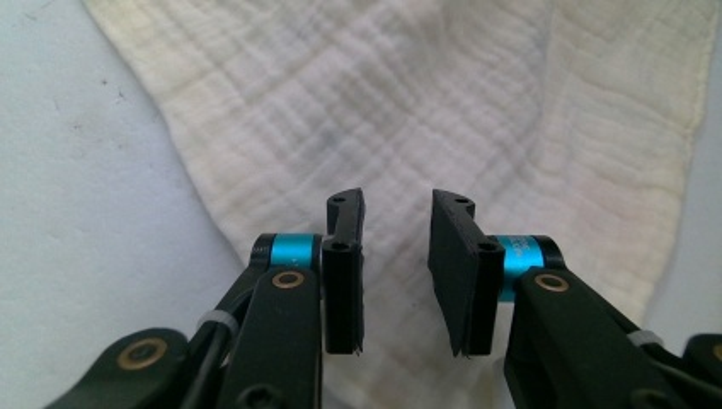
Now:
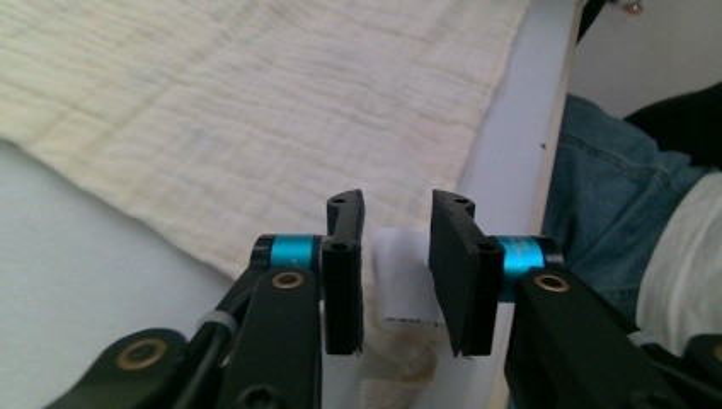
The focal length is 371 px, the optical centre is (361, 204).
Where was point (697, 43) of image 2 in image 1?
out of view
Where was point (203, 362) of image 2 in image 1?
on the gripper
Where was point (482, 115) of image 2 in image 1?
[637, 161]
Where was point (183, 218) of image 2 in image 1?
hidden
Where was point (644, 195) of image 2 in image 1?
out of view
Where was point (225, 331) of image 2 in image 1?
on the gripper
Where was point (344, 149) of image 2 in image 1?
hidden
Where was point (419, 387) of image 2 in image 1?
moved
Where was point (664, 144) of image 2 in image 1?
out of view
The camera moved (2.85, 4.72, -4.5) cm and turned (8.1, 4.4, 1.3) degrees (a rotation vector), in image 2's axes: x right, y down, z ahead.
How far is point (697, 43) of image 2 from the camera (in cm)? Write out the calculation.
Match in image 1: out of view, so can't triangulate
Estimated depth ≈ 131.3 cm
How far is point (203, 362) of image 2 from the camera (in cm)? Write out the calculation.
Match in image 1: it moves with the camera, so can't triangulate
Estimated depth ≈ 5.7 cm
